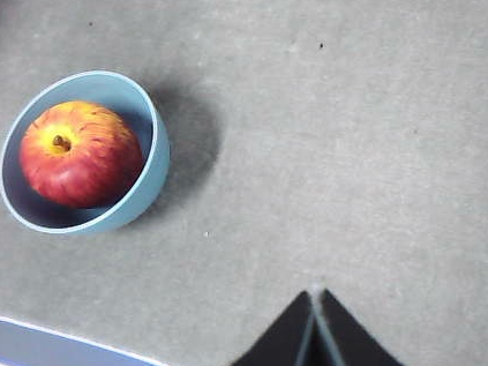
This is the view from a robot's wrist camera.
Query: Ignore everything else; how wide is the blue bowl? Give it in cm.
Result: 11.9 cm.
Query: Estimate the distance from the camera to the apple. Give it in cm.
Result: 34.4 cm.
